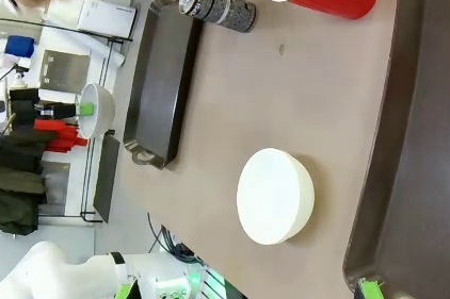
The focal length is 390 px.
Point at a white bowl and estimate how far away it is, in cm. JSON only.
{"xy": [274, 186], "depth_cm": 45.5}
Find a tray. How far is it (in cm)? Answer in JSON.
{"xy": [163, 75], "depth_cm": 81.1}
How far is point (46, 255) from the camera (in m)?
0.793
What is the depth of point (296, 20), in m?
0.493
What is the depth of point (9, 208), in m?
3.193
